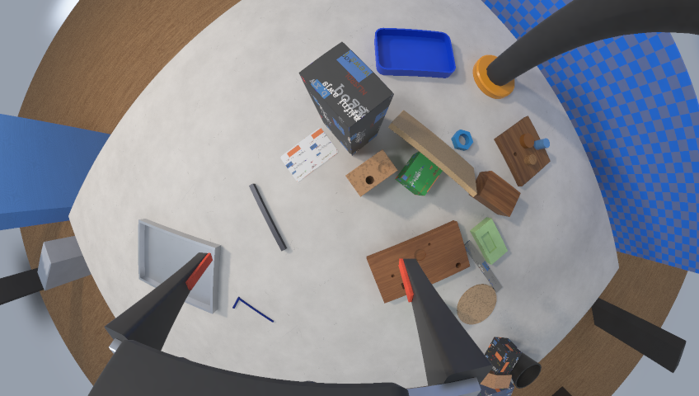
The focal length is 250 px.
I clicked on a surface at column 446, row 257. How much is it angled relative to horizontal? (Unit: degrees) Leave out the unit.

0

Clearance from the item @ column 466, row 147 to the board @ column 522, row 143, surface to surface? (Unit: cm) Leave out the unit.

6

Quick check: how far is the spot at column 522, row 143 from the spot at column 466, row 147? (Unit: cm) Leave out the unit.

12

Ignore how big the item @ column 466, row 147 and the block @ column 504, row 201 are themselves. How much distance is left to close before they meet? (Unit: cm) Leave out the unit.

5

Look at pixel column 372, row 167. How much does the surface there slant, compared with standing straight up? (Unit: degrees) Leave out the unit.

90

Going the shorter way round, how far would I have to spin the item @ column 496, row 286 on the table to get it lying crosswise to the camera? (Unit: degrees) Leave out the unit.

49

